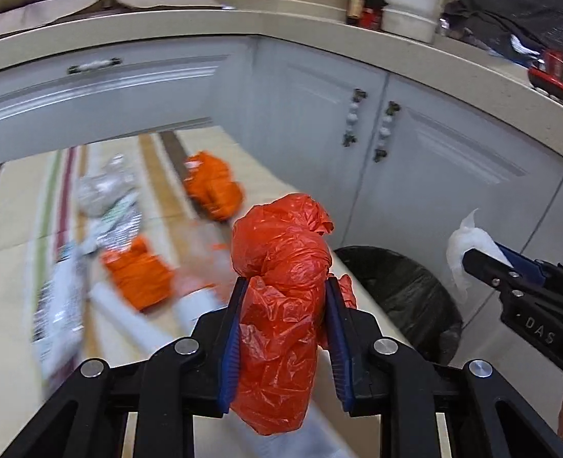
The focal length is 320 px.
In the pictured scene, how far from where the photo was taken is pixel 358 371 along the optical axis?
7.4cm

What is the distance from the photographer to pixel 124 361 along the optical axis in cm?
17.4

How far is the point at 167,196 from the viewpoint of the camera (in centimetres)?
31.7

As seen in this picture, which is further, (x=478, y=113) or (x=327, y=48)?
(x=327, y=48)

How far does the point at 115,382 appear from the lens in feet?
0.227

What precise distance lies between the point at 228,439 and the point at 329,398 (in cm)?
6.7

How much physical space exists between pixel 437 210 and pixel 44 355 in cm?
56.9

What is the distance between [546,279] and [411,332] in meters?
0.368

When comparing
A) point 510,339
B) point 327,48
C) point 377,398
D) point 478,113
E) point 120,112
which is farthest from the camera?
point 120,112

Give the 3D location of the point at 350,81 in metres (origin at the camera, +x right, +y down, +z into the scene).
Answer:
(0.133, -0.286, 0.555)

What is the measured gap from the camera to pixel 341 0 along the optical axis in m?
0.844

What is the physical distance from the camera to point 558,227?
13.12 inches

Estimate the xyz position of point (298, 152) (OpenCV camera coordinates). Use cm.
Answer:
(4.2, -18.5, 75.4)

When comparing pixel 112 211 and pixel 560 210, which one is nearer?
pixel 112 211

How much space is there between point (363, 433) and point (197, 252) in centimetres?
15.7

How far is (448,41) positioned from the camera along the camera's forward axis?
789 mm

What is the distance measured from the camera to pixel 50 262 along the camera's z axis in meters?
0.221

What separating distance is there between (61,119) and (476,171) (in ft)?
2.634

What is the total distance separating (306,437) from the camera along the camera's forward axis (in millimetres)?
141

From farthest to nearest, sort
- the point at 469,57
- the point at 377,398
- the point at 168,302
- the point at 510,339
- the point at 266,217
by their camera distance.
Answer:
the point at 469,57 > the point at 510,339 > the point at 168,302 > the point at 266,217 > the point at 377,398

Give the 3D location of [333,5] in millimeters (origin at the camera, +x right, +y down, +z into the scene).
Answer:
(171, -734, 841)

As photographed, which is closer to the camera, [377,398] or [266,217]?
[377,398]

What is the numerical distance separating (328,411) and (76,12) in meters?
0.767
